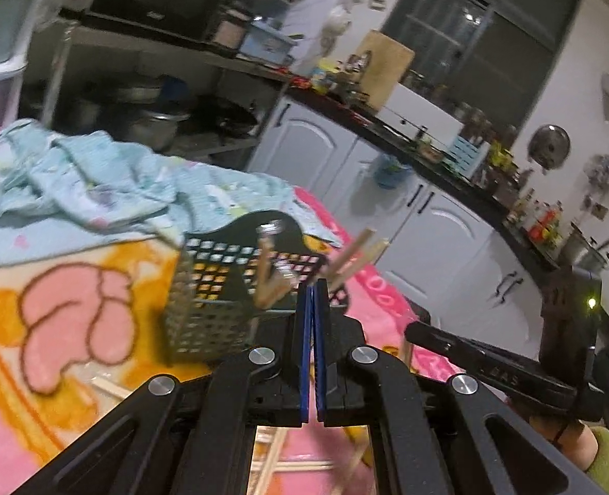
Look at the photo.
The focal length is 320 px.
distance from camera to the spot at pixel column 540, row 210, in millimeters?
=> 1522 millimeters
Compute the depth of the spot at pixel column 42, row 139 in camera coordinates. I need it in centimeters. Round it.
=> 38 centimeters
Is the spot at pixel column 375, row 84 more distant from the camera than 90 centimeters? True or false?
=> true
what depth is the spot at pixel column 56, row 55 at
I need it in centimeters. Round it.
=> 37 centimeters
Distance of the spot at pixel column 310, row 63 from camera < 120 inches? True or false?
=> true
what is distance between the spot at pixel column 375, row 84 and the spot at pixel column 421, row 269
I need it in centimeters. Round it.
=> 114 centimeters
